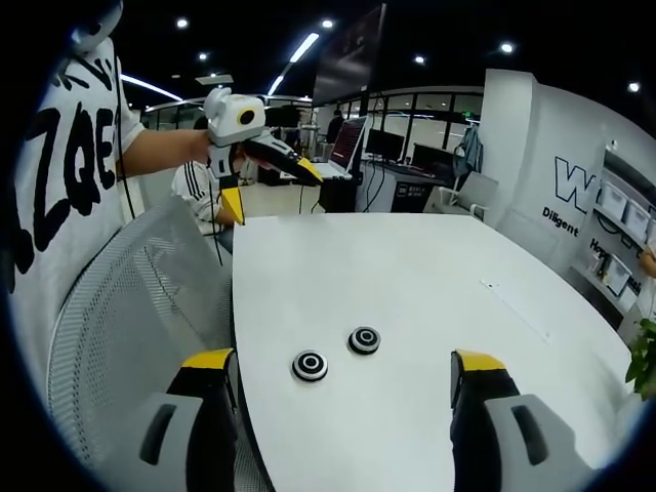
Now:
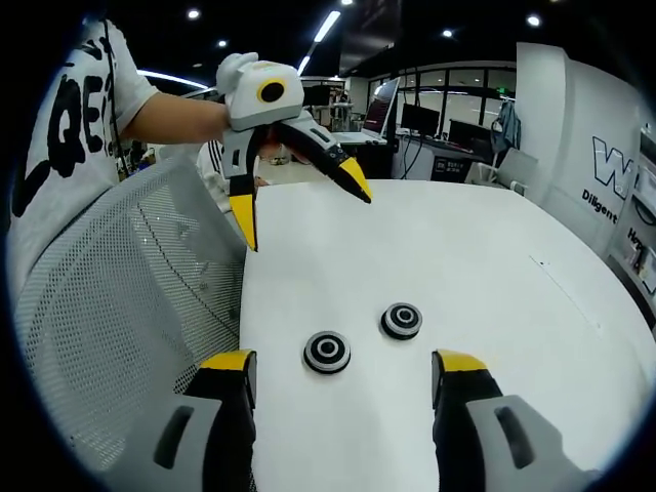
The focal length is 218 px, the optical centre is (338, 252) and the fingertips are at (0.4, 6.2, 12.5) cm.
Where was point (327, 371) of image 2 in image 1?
[311, 379]
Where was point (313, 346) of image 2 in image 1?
[299, 361]
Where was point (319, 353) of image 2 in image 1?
[304, 365]
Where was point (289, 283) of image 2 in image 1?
[271, 309]
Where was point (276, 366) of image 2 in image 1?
[268, 375]
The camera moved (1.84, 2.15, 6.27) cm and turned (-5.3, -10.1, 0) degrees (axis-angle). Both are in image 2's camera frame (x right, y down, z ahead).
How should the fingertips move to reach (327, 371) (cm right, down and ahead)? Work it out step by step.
Same point in image 1: (311, 379)
Lens distortion: too large to triangulate
Estimated depth ≈ 17.3 cm
Right of the camera ≈ -1.0 cm
Down from the camera ≈ 10.7 cm
Offset = (right, down, depth) − fingertips = (-1.0, 10.7, 17.3) − (0.4, 6.2, 12.5) = (-1.4, 4.5, 4.8) cm
Between the fingers? no
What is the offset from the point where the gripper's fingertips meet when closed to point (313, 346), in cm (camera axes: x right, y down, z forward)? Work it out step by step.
Same point in image 1: (299, 361)
Lens distortion: too large to triangulate
Estimated depth ≈ 18.5 cm
Right of the camera ≈ -2.3 cm
Down from the camera ≈ 8.7 cm
Offset = (right, down, depth) − fingertips = (-2.3, 8.7, 18.5) − (0.4, 6.2, 12.5) = (-2.7, 2.5, 6.0) cm
Between the fingers? no
